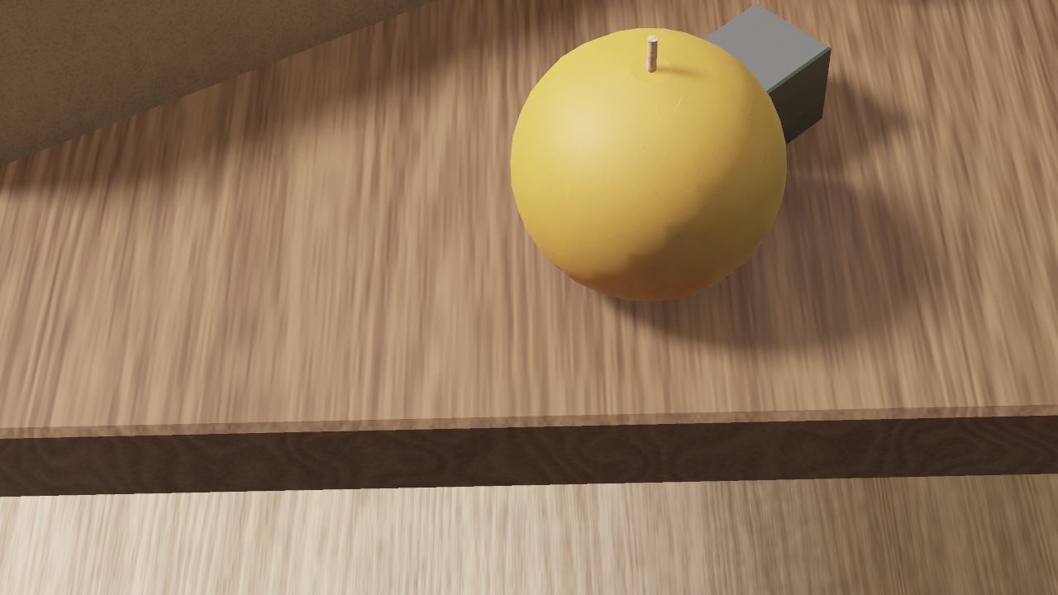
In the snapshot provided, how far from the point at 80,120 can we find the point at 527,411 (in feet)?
0.56

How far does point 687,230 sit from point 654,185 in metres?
0.01

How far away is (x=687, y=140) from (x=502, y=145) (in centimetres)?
10.2

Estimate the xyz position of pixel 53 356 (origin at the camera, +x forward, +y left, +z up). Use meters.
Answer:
(0.497, 0.128, -0.016)

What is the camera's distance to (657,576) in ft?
4.29

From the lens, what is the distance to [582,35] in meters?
0.58

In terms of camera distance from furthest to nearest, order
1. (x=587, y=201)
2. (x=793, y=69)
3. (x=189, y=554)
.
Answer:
(x=189, y=554)
(x=793, y=69)
(x=587, y=201)

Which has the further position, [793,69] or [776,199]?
[793,69]

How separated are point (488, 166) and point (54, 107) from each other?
129 mm

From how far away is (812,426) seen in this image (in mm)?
482

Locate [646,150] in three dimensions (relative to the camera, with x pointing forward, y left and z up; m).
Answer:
(0.457, -0.029, 0.036)

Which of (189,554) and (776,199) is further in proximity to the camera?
(189,554)

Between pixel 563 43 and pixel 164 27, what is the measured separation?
0.12m

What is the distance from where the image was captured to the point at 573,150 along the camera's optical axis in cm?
46.3

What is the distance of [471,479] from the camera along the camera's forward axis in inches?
19.60

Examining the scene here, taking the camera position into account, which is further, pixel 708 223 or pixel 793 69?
pixel 793 69

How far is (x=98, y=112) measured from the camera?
0.55 metres

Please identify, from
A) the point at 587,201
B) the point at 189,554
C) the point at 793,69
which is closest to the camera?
the point at 587,201

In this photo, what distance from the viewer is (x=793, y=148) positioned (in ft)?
1.78

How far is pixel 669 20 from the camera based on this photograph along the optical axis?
1.914 ft

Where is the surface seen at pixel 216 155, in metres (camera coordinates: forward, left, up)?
(0.547, 0.093, 0.042)

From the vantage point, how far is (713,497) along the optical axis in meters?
1.35

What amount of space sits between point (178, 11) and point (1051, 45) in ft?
0.87
